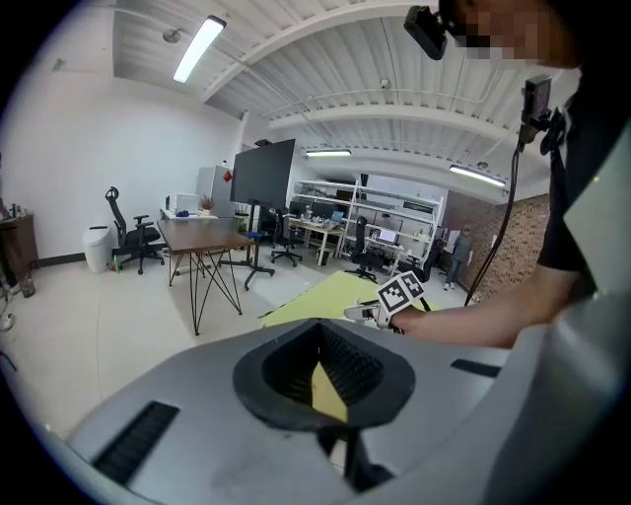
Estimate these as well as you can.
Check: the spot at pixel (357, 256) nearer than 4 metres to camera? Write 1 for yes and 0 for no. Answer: 1
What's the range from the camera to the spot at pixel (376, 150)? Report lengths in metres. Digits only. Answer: 2.99
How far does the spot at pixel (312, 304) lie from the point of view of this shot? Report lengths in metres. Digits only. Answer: 0.49
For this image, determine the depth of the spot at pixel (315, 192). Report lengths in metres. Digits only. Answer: 4.58
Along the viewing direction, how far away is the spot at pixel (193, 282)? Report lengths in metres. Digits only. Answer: 1.45
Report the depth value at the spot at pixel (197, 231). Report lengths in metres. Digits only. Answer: 1.00
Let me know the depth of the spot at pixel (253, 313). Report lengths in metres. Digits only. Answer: 1.30
